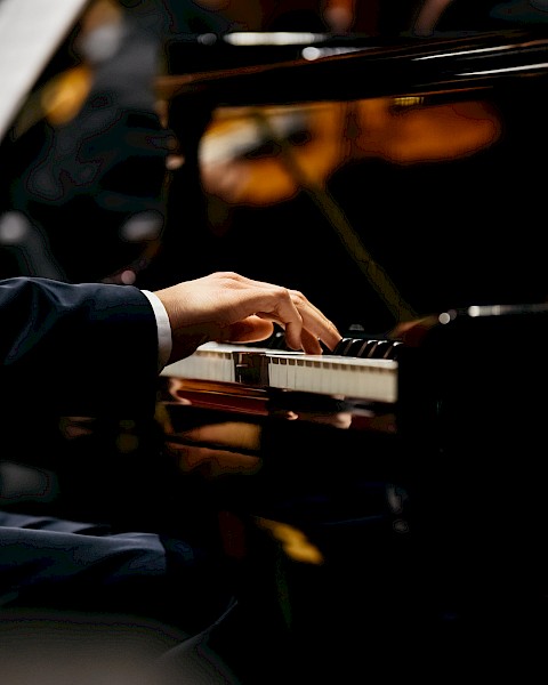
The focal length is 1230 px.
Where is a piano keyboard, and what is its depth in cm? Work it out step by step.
Pixel: (290, 370)
Endpoints: (169, 365), (395, 379)
Size in the image = √((395 − 169)² + (379 − 365)²) = 226 px
True size ≈ 24.1 cm
Depth = focal length × true size ÷ size in the image = 1230 × 24.1 ÷ 226 = 131.2 cm
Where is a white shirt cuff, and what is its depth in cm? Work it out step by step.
Pixel: (161, 329)
Endpoints: (152, 292), (164, 365)
Size in the image = √((164 − 152)² + (365 − 292)²) = 74 px
True size ≈ 7.4 cm
Depth = focal length × true size ÷ size in the image = 1230 × 7.4 ÷ 74 = 123.0 cm
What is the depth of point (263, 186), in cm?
171.1
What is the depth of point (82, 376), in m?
1.20
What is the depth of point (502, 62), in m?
1.44
